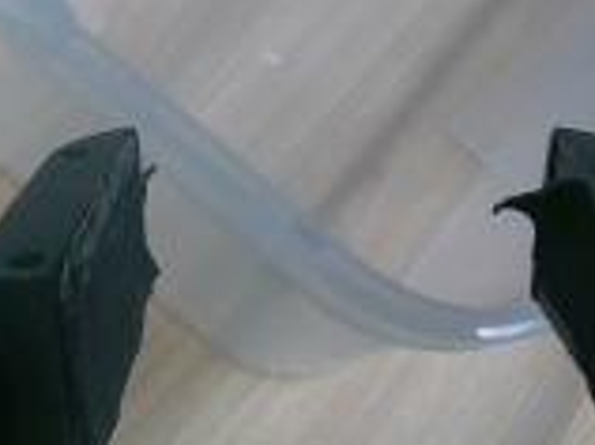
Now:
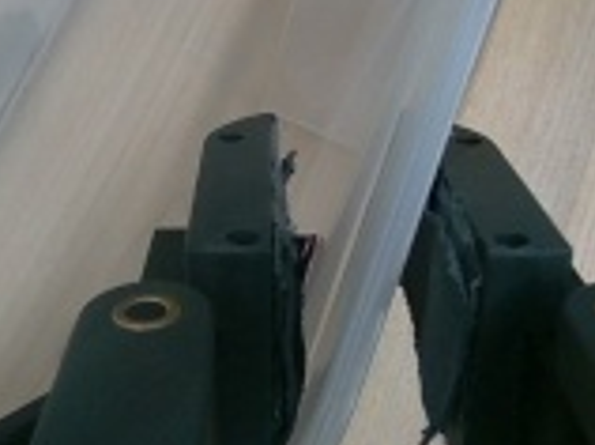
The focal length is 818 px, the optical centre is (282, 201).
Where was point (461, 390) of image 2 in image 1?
on the gripper
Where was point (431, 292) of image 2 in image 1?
on the gripper
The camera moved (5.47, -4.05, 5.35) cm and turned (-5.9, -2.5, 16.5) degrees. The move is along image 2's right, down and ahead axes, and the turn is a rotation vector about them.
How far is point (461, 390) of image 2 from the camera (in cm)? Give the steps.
Same point in image 1: it moves with the camera, so can't triangulate
Depth by eye ≈ 8.3 cm
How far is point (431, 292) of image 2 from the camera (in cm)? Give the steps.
Same point in image 1: it moves with the camera, so can't triangulate
Depth by eye ≈ 9.0 cm
